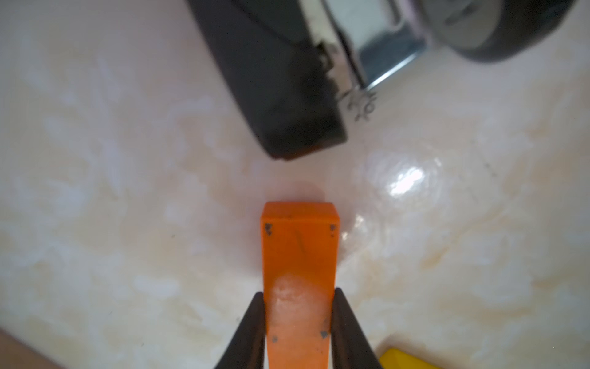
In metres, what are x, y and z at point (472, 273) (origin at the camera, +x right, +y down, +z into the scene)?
(0.087, 0.040, 0.099)

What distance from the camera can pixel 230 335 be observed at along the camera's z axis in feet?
0.405

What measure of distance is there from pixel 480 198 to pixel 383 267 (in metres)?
0.049

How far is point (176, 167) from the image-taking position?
0.089 m

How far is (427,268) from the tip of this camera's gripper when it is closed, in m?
0.066

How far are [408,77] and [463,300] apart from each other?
0.350 feet

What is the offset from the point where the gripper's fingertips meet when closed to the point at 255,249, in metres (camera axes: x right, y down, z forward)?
(-0.019, -0.021, 0.006)

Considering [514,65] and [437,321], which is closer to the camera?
[514,65]

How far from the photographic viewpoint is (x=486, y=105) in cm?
7.5

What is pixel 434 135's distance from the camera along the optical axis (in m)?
0.080

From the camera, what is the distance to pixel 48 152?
0.296 feet

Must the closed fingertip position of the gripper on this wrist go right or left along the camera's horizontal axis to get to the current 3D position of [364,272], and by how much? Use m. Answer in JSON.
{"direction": "right", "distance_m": 0.035}

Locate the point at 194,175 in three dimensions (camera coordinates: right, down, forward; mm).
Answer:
(-43, -4, 90)

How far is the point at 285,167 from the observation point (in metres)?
0.087

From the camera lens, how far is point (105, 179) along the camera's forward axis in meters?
0.093

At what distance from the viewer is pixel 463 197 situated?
0.087 metres

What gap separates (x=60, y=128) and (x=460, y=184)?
0.551ft

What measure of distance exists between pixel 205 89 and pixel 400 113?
7.4 centimetres

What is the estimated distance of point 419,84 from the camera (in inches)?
2.92

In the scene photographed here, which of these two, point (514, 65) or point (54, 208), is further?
point (54, 208)

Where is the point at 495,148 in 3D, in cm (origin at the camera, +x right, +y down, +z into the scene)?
(7.9, -1.3, 8.0)

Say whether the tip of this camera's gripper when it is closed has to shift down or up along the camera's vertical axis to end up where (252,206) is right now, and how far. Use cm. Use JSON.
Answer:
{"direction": "up", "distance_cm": 4.1}

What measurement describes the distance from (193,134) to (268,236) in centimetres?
4.9

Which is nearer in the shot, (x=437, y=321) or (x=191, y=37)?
(x=191, y=37)
